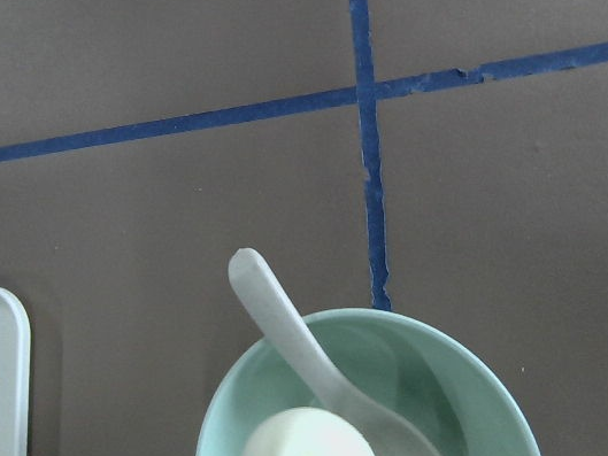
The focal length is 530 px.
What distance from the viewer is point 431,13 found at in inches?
10.98

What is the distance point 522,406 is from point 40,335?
273 mm

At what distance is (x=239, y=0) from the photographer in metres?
0.315

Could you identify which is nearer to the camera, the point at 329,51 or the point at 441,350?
the point at 441,350

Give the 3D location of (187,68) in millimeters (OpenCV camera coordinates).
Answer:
(-69, -96, 320)

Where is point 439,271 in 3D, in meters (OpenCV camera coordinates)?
(0.067, 0.022, 0.260)

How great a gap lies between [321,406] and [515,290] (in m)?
0.106

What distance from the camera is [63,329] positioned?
0.321 metres

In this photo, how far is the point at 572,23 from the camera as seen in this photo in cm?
25.7

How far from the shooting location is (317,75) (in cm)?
29.4

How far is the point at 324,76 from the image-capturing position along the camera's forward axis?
0.292 meters

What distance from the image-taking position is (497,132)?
0.856 ft

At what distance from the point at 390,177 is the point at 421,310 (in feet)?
0.228

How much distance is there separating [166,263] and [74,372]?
0.283 feet

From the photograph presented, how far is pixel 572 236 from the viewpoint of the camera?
0.803 ft

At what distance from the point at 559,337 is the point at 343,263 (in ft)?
0.352

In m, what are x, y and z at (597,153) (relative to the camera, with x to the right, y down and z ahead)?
(0.137, -0.035, 0.246)

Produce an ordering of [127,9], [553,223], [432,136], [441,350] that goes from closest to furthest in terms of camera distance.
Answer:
1. [441,350]
2. [553,223]
3. [432,136]
4. [127,9]

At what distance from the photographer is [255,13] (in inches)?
12.24

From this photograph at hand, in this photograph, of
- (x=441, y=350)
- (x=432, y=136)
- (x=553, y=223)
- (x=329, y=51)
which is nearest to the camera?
(x=441, y=350)

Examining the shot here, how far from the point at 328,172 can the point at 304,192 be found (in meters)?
0.017

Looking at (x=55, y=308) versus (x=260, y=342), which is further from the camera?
(x=55, y=308)

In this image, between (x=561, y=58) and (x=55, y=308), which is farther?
(x=55, y=308)
